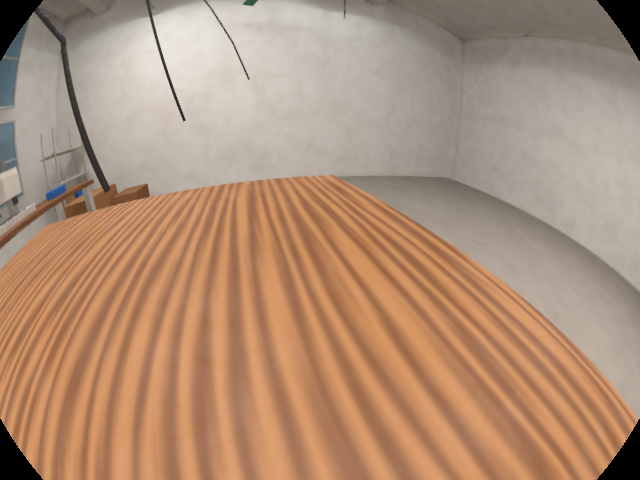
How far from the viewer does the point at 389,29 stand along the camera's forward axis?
277.1cm

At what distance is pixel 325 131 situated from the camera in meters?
3.50

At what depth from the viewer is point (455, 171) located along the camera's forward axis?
16.180 ft

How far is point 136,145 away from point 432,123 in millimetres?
5872

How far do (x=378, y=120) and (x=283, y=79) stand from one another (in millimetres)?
1934

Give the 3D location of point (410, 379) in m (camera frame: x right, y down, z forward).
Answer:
(0.054, 0.083, 0.106)

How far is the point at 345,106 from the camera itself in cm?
338.5

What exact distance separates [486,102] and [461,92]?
2.682 ft

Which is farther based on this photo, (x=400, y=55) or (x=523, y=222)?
(x=400, y=55)

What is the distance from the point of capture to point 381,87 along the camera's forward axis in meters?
3.39

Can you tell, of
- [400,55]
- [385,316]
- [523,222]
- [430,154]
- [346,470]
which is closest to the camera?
[346,470]

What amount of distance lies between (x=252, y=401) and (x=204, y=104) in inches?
146.29

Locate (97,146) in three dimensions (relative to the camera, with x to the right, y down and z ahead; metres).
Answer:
(-3.664, -1.540, 2.057)

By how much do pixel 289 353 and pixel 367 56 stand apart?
4560 millimetres

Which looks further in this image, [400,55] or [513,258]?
[400,55]

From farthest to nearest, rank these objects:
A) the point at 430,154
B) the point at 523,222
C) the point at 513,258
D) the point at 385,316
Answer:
the point at 430,154, the point at 523,222, the point at 513,258, the point at 385,316

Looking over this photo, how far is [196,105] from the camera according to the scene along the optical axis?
8.367 ft

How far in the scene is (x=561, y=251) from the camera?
5.755 ft

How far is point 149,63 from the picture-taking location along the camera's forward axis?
185.7 centimetres

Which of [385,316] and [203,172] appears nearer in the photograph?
[385,316]

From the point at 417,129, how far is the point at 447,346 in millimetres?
5098

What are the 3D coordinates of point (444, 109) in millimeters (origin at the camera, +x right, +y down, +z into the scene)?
(2976, -3119, 4048)

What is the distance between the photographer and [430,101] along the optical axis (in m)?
3.84
